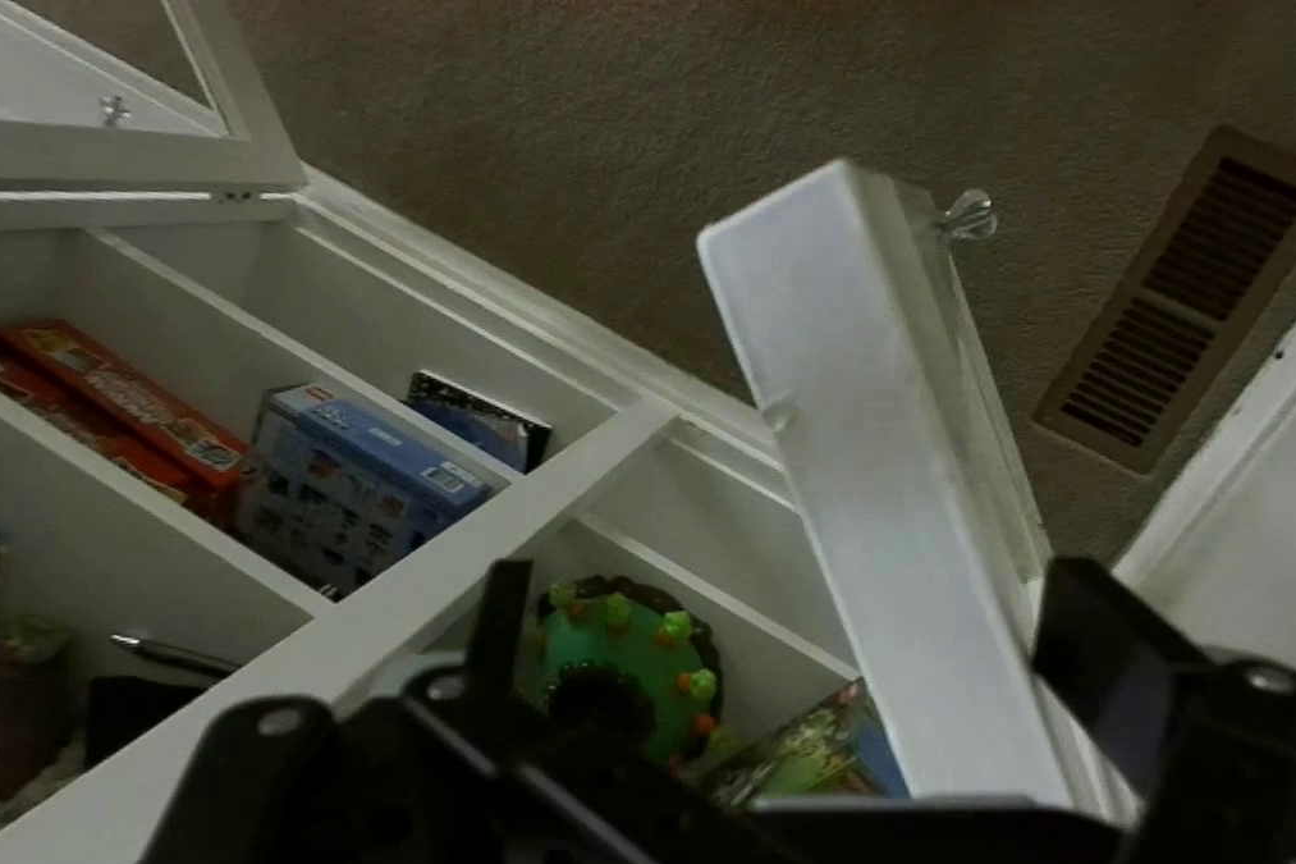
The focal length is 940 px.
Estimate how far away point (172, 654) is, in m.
0.584
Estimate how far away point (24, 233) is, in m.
0.830
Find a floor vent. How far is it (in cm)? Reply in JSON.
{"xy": [1191, 300], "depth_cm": 96.2}
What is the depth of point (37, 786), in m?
0.560
